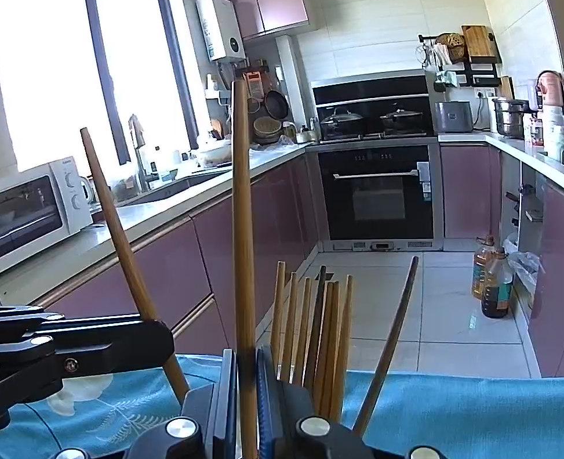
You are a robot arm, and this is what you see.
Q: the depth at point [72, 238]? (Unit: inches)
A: approximately 37.1 in
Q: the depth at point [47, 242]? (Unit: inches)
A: approximately 33.3 in
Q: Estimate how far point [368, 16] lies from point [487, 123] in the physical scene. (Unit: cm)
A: approximately 121.1 cm
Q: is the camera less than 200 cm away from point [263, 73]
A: nope
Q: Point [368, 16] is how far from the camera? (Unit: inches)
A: approximately 94.2 in
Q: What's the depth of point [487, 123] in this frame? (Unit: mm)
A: approximately 2310 mm
